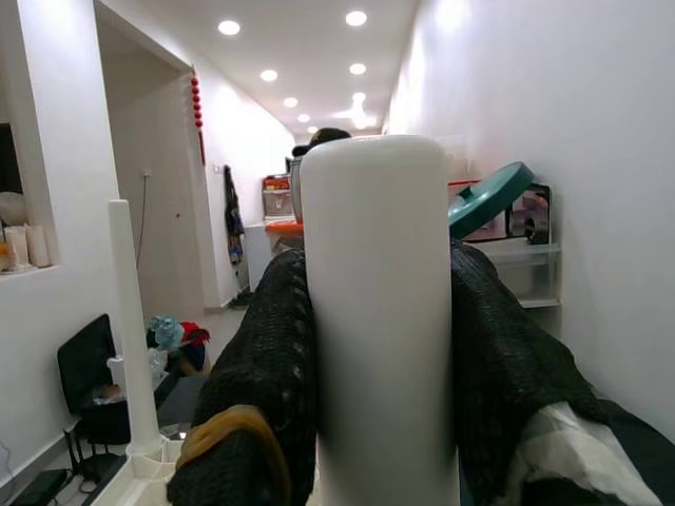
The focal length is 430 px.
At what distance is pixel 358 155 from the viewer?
0.066 meters

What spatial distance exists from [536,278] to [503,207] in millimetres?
170

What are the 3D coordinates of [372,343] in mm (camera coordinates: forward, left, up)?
(70, -6, -16)

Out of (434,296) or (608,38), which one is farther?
(608,38)

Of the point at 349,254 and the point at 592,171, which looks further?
the point at 592,171

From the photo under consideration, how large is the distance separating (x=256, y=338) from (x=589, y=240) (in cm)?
96.6

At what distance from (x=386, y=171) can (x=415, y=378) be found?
35 mm

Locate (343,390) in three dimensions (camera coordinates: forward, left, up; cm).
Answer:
(7.2, -0.1, -2.4)

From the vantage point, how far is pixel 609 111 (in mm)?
815

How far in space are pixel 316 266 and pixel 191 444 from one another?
0.032 meters

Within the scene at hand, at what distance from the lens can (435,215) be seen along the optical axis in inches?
2.84

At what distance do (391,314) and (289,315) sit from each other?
17 millimetres

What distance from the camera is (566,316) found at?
919 millimetres

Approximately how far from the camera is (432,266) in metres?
0.072

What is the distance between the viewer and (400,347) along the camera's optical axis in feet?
0.232

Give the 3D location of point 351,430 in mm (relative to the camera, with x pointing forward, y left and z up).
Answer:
(79, -3, -35)

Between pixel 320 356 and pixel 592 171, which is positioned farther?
pixel 592 171

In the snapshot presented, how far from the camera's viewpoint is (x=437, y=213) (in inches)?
2.86

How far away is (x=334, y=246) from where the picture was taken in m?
0.071

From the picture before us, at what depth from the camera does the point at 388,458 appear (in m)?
0.079
